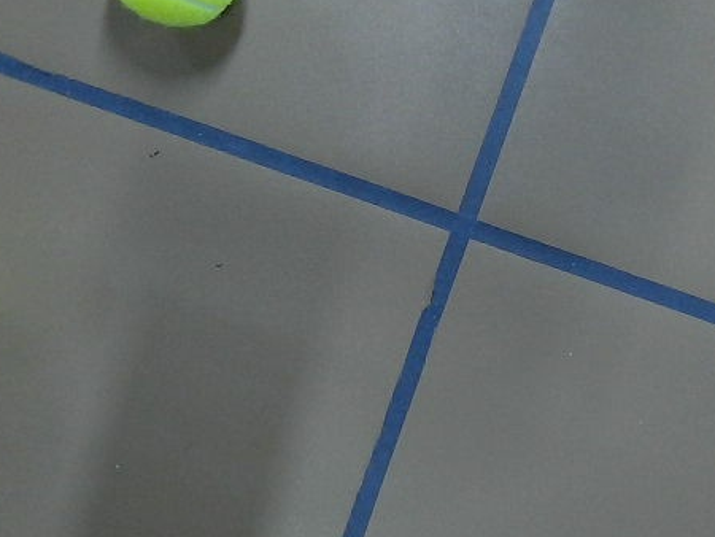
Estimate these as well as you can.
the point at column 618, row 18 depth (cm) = 37.4
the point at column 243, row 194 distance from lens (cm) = 37.5
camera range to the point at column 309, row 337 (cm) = 37.0
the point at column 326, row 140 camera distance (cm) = 37.5
